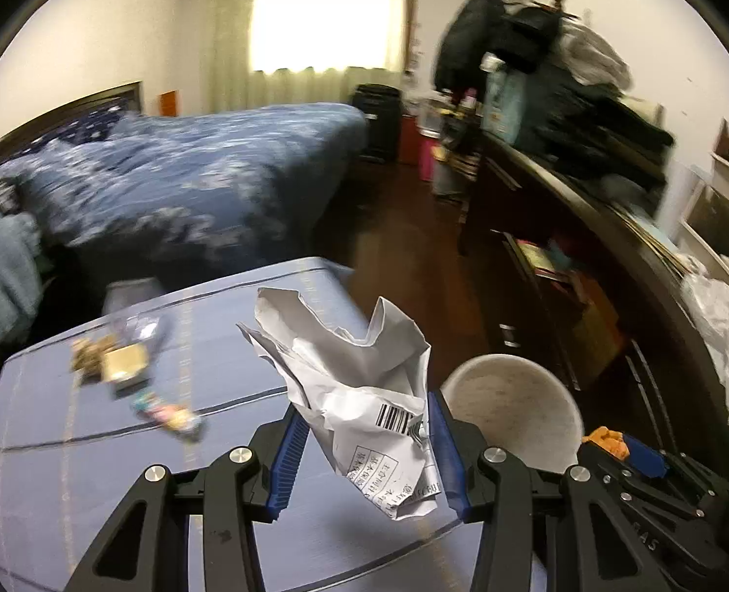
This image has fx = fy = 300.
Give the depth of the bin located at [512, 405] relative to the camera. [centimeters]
The range from the camera to the bin located at [512, 405] is 44.2 centimeters.
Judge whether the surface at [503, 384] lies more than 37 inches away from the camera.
Nope.
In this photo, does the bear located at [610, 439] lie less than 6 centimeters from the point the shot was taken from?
Nope.
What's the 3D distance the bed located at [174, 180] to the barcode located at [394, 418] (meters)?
A string stretched from the bed located at [174, 180] to the barcode located at [394, 418] would measure 0.633 meters.
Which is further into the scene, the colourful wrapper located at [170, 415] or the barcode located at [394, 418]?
Between the barcode located at [394, 418] and the colourful wrapper located at [170, 415], the one that lies farther from the camera is the colourful wrapper.
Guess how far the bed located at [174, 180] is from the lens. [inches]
In camera coordinates, the bed located at [174, 180] has a depth of 19.4 inches.
